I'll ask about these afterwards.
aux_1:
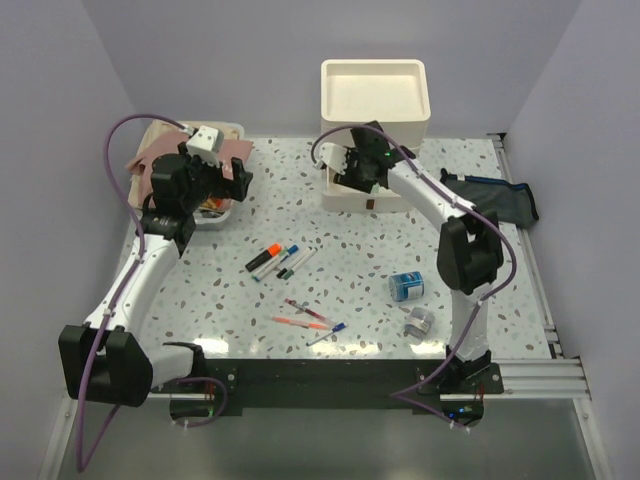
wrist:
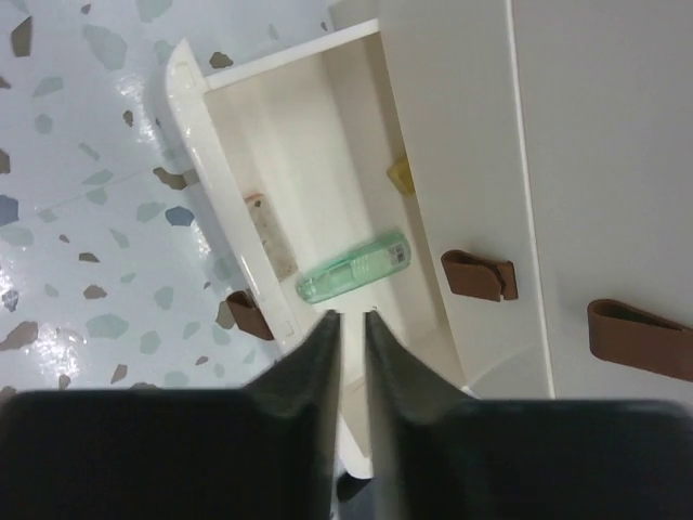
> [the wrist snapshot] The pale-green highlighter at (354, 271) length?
around 0.087 meters
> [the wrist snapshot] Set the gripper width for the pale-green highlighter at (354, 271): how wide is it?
around 0.028 meters
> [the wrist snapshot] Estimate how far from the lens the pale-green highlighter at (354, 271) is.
around 0.314 meters
